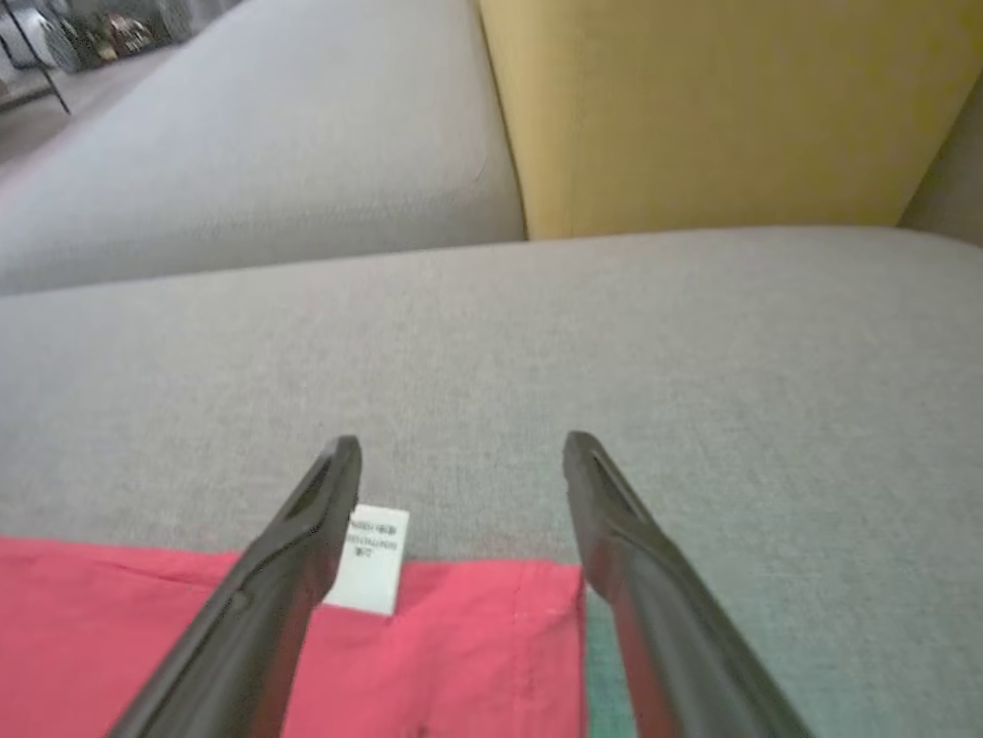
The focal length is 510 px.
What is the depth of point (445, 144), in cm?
49.4
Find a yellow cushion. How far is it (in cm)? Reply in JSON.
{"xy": [721, 101], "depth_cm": 33.0}
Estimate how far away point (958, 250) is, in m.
0.298
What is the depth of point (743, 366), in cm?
22.0
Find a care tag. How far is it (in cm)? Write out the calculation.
Position in the image: (372, 552)
Edge pixels: (357, 611), (375, 506)
Span in the image = √((375 - 357)² + (611 - 506)²) = 107 px
Real span ≈ 3.4 cm
Distance = focal length · real span / span in the image = 510 · 3.4 / 107 = 16.2 cm
